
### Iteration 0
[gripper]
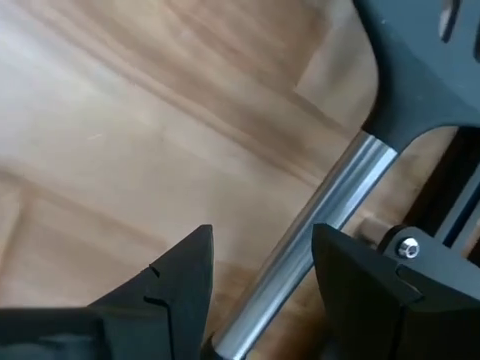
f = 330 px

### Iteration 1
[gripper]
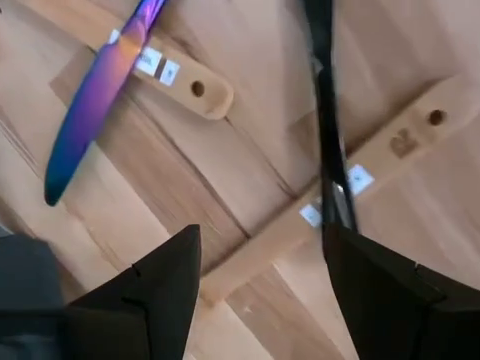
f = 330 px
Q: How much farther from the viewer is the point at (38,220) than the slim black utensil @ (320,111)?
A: approximately 6.0 centimetres
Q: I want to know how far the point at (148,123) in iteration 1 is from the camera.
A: approximately 18.7 centimetres
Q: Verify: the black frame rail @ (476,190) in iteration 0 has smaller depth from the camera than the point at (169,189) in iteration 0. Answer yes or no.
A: no
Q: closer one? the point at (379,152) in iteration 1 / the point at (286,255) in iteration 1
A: the point at (379,152) in iteration 1
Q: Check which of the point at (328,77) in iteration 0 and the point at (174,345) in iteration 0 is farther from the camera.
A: the point at (328,77) in iteration 0
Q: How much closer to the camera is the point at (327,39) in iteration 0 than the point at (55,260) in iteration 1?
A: 9.2 centimetres
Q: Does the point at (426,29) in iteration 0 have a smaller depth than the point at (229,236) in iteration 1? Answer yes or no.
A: yes
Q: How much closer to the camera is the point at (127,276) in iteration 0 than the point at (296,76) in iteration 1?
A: 2.6 centimetres
